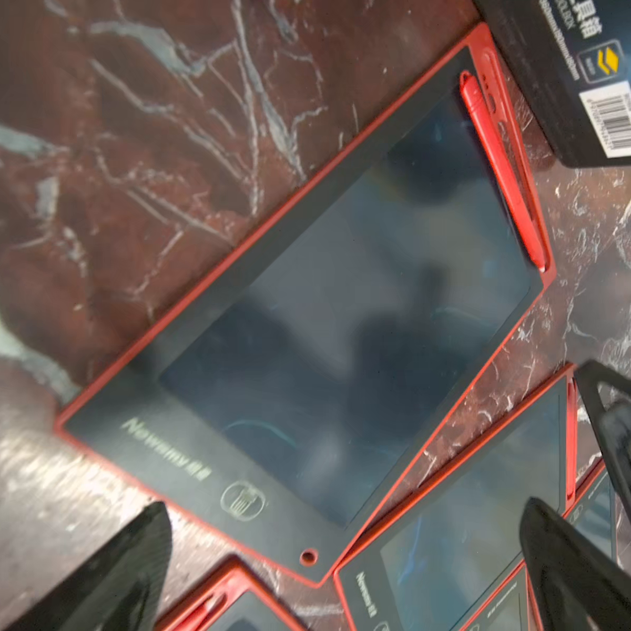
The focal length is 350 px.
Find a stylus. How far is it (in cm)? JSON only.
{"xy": [474, 99], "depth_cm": 16.1}
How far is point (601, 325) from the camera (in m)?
0.287
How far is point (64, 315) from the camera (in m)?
0.105
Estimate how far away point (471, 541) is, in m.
0.247
